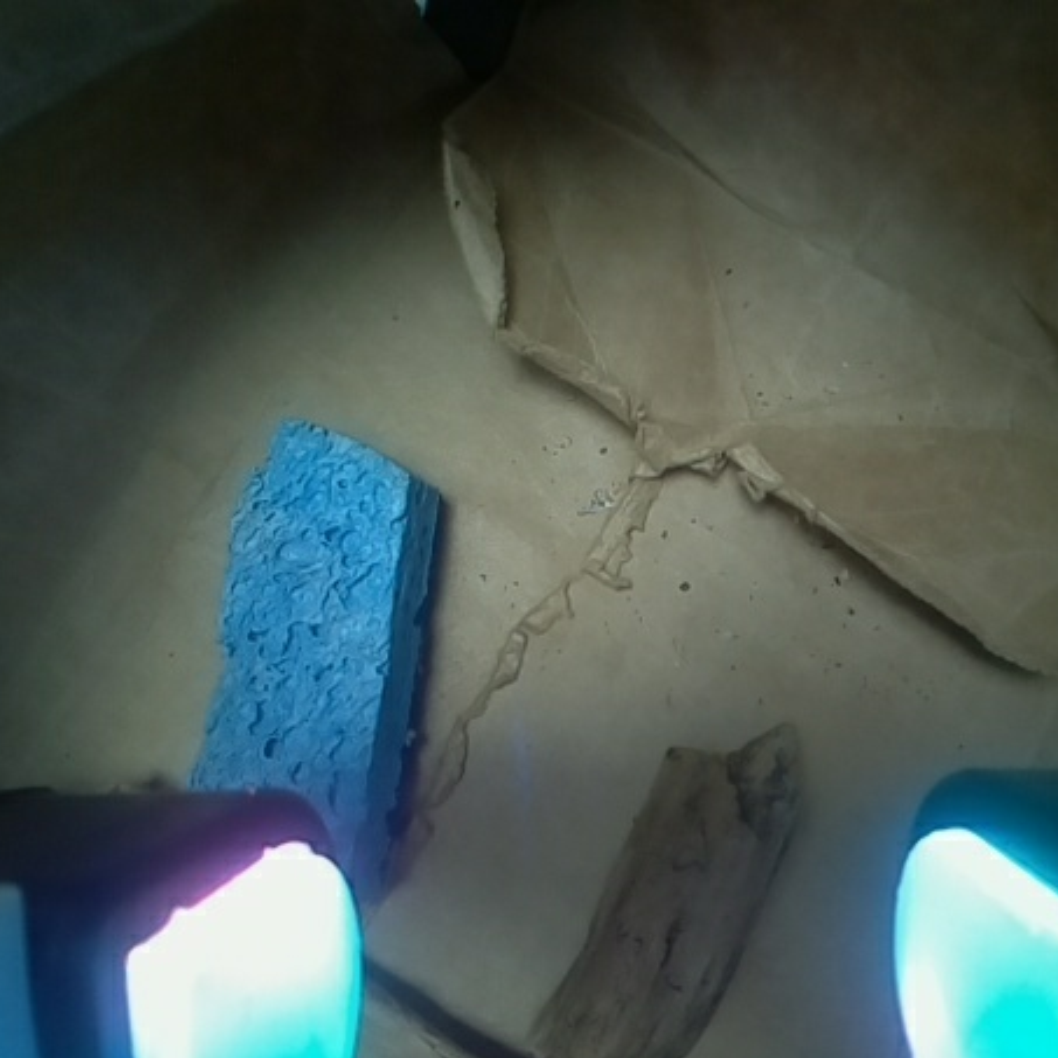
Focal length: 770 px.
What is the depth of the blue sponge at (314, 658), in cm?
11.6
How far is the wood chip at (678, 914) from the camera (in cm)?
12.7
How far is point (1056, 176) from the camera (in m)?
0.123
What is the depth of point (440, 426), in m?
0.138
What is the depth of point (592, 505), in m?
0.138
